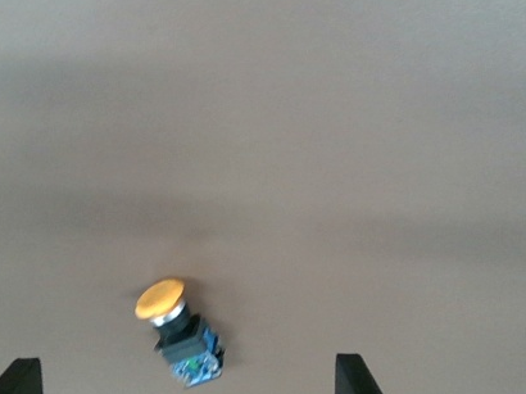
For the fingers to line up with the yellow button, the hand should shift 3.4 cm left.
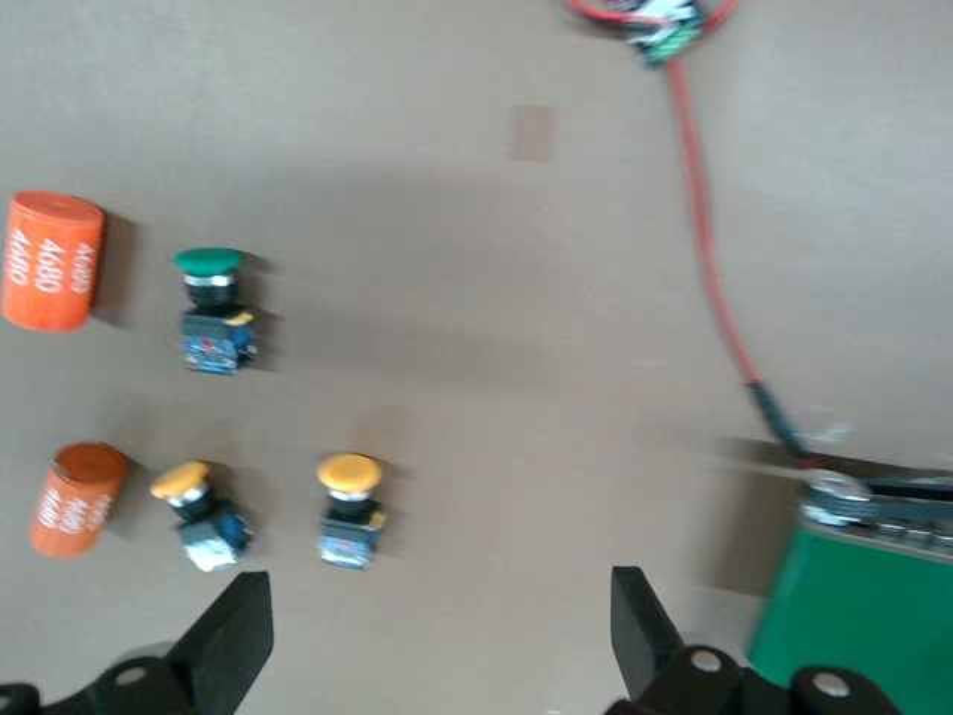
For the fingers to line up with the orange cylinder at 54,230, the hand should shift 25.2 cm left.
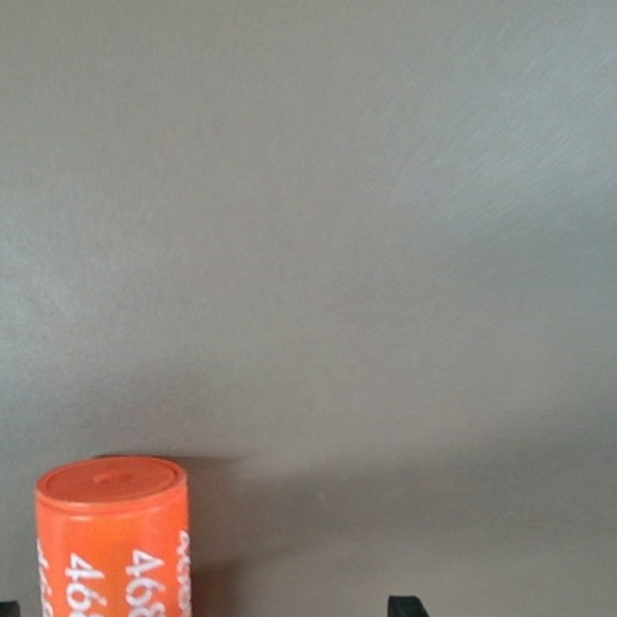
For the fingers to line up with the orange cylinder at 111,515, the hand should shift 2.9 cm left.
